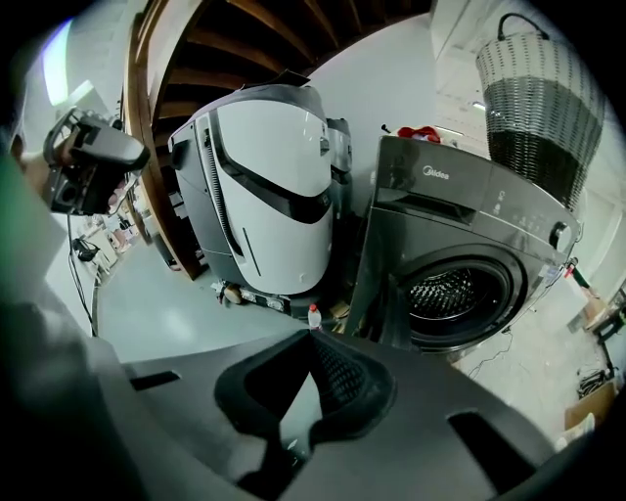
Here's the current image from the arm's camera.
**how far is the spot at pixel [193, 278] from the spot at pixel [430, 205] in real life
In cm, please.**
roughly 161.9 cm

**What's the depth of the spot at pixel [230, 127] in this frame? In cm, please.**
roughly 32.6 cm

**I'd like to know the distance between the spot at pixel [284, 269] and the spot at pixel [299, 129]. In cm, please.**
roughly 50.5 cm

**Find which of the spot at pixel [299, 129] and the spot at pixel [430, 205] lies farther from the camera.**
the spot at pixel [299, 129]

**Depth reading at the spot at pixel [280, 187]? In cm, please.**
roughly 43.5 cm

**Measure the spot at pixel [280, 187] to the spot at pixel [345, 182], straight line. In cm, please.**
roughly 84.7 cm

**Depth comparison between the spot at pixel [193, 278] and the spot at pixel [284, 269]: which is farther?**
the spot at pixel [193, 278]

